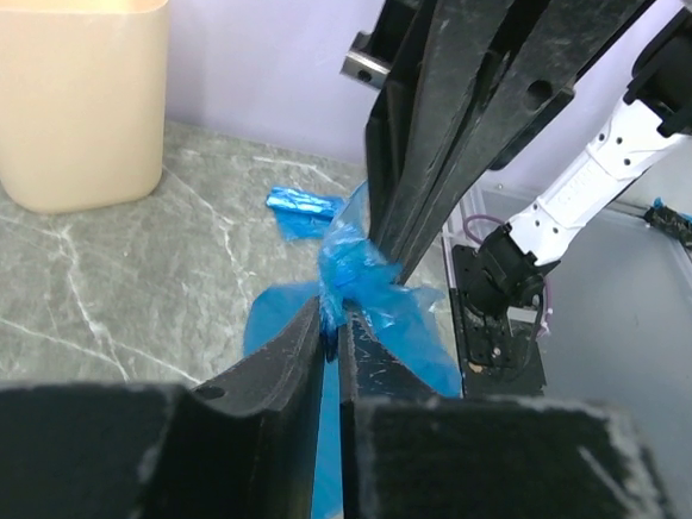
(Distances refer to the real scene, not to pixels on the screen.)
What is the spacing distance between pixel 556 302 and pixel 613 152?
0.329 metres

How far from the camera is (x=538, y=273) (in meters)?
0.560

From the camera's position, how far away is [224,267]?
0.597 m

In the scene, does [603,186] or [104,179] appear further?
[104,179]

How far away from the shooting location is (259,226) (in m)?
0.652

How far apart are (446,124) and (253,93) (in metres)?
0.664

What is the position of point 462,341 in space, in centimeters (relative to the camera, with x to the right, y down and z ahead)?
(15.6, 10.9, 62.4)

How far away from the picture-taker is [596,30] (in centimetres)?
12.0

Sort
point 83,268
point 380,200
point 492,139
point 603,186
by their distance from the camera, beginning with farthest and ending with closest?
1. point 83,268
2. point 603,186
3. point 380,200
4. point 492,139

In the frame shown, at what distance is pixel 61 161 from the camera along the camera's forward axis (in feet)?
1.679

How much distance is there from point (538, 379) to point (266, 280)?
1.267 ft

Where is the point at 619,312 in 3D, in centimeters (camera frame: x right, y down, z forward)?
(44.7, 8.6, 75.0)

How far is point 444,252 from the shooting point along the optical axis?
0.722 metres

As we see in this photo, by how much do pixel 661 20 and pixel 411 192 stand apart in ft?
2.406

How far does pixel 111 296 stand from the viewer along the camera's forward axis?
20.90 inches

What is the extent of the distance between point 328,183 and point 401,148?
58.8cm

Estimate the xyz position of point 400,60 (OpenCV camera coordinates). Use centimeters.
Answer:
(1.9, -7.1, 16.3)

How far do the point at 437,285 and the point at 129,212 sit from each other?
434 mm

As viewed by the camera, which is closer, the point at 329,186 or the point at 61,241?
the point at 61,241

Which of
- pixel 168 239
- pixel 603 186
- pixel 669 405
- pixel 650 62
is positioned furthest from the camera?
pixel 669 405

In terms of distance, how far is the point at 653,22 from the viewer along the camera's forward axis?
648mm

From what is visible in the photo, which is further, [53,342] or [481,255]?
[481,255]

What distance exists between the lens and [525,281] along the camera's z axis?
56.4 cm
